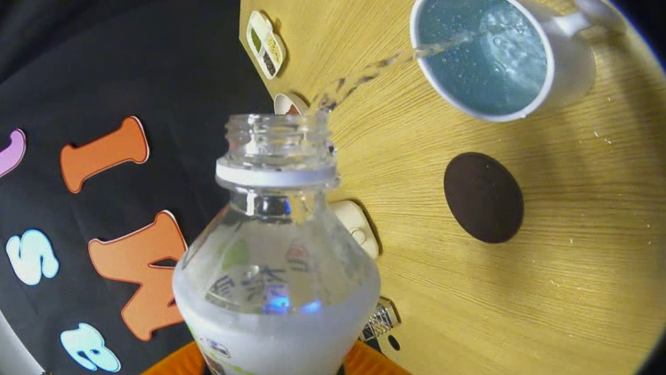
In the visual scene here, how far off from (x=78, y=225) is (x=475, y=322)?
3.206 feet

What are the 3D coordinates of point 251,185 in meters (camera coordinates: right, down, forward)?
(-0.021, -0.001, 0.074)

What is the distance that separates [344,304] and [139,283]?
31.37 inches

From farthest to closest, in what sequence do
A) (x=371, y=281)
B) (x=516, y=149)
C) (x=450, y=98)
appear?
(x=516, y=149) → (x=450, y=98) → (x=371, y=281)

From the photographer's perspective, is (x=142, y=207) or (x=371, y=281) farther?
(x=142, y=207)

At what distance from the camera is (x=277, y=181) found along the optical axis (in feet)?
0.241

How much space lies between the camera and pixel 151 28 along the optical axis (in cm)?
68.1

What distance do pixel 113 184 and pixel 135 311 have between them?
42.1cm

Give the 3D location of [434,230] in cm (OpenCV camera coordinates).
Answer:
(15.0, 6.7, 40.6)

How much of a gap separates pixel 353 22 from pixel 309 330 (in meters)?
0.414

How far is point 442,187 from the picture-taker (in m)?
0.363

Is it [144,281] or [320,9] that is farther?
[144,281]

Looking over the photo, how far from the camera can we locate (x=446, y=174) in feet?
1.126

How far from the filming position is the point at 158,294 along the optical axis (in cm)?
63.1

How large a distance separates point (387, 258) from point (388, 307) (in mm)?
131

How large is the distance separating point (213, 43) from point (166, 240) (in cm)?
68.3

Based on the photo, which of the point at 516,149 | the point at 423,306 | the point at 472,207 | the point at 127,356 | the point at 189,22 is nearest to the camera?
the point at 516,149

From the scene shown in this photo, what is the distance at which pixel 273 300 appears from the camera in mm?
67

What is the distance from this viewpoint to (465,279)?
14.76 inches

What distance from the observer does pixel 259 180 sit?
0.240 feet

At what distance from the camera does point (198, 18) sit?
725 mm

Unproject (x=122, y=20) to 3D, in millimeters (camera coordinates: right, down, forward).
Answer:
(-666, -701, 647)

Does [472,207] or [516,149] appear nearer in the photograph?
[516,149]
